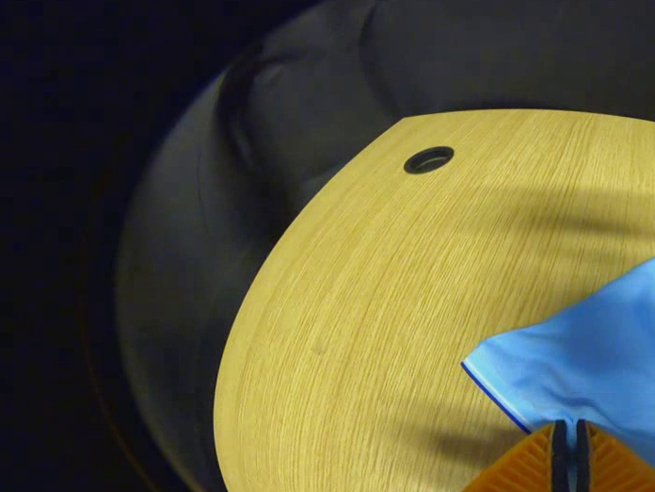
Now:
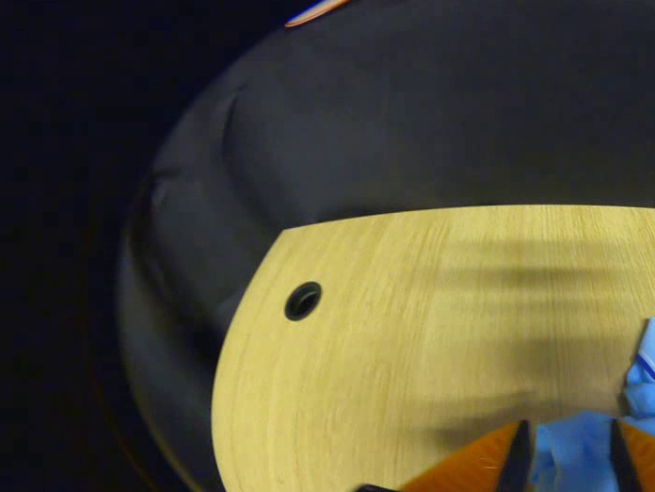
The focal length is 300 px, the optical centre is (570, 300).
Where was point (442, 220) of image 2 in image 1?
[589, 119]
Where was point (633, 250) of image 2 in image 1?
out of view
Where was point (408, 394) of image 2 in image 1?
[561, 245]
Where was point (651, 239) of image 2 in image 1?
out of view
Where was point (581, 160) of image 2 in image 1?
out of view
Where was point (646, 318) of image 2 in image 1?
out of view
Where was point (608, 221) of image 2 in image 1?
out of view
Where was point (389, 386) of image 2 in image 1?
[535, 237]
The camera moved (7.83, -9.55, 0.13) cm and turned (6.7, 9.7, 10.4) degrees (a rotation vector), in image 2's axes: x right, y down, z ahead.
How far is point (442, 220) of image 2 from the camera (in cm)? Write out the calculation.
In image 1: (589, 119)
Lens distortion: too large to triangulate
Depth by eye: about 31.6 cm
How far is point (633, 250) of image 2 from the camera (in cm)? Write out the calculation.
In image 1: out of view, so can't triangulate
Depth by eye: about 30.5 cm
